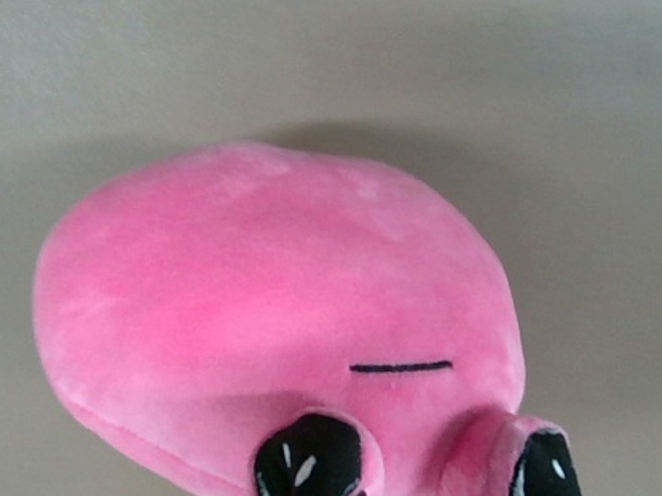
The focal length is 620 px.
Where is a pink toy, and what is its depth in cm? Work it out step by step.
Position in the image: (281, 324)
Edges: (35, 315), (521, 395)
Apparent size = √((521 − 35)² + (395 − 315)²) = 493 px
Physical size ≈ 17.1 cm
Depth = focal length × physical size / apparent size = 620 × 17.1 / 493 = 21.5 cm
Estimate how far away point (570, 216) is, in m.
0.369
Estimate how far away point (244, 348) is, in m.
0.202
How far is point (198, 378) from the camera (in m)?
0.198
